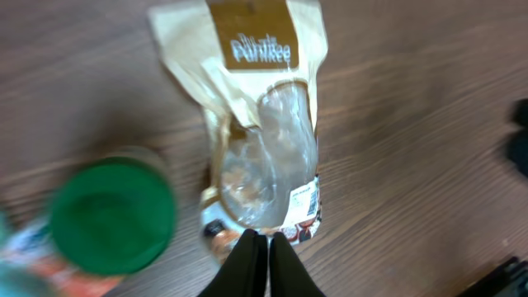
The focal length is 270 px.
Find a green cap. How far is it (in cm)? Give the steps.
Position in the image: (112, 205)
Endpoints: (70, 261), (158, 173)
Size in pixels = √((158 - 70)² + (261 - 173)²) = 124 px
Physical size ≈ 6.4 cm
Distance = focal length · physical size / size in pixels = 270 · 6.4 / 124 = 13.9 cm
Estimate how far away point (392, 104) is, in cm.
30.8
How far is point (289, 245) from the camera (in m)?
0.08
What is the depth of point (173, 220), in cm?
15.7
